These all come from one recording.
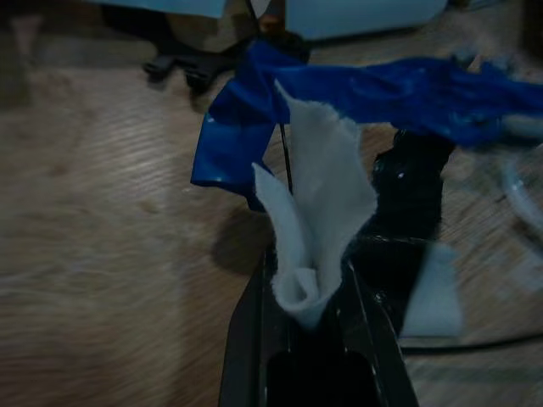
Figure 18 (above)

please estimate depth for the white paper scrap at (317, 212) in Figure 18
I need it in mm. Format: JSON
{"answer_mm": 77}
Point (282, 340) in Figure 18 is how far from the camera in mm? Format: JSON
{"answer_mm": 65}
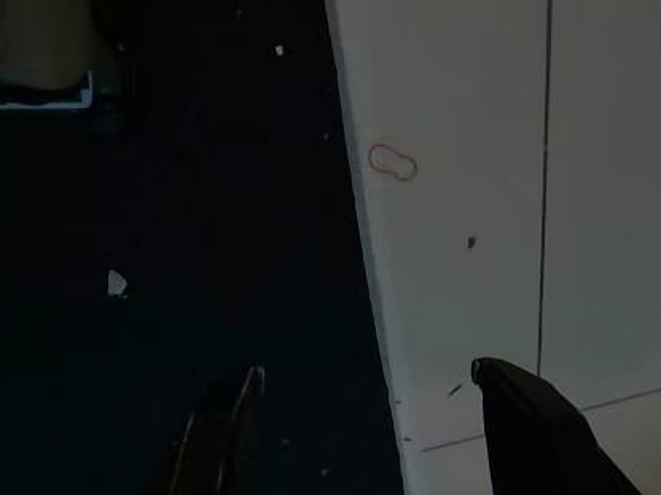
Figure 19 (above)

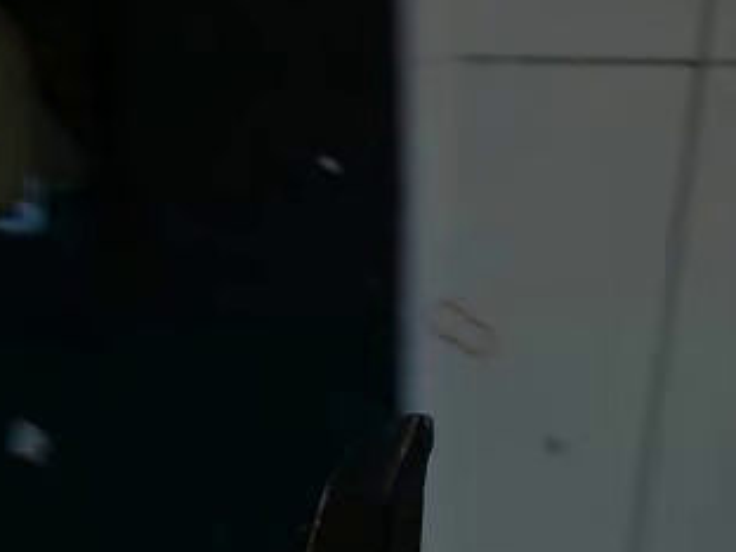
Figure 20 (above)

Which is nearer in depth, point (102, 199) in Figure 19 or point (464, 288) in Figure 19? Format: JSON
{"answer": "point (102, 199) in Figure 19"}
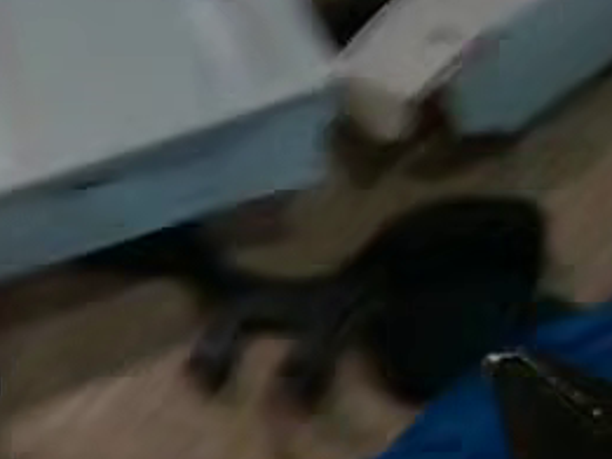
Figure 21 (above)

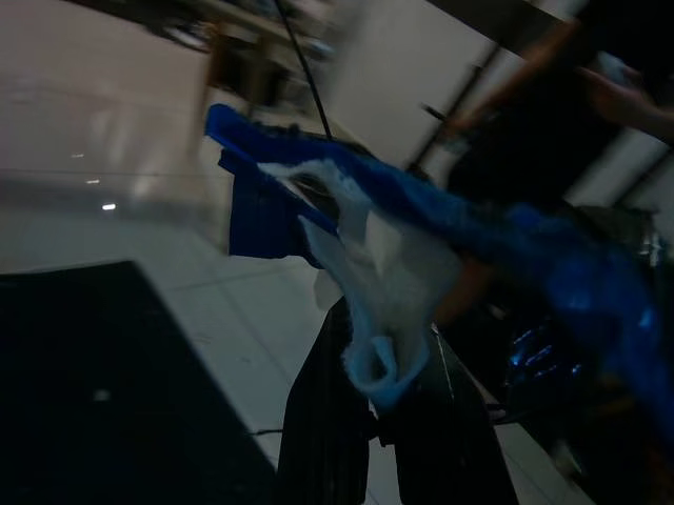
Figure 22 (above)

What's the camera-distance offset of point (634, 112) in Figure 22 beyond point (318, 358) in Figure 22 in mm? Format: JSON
{"answer_mm": 899}
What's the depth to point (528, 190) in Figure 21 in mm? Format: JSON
{"answer_mm": 225}
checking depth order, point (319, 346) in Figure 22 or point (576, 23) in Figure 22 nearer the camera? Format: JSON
{"answer": "point (319, 346) in Figure 22"}
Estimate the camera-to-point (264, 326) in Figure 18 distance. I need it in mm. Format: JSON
{"answer_mm": 67}
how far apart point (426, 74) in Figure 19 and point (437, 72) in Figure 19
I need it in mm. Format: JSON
{"answer_mm": 9}
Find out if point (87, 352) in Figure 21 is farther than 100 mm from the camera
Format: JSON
{"answer": true}
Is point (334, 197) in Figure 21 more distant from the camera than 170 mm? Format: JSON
{"answer": true}
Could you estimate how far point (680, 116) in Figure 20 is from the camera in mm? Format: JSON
{"answer_mm": 564}
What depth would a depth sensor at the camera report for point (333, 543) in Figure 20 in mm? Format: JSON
{"answer_mm": 80}
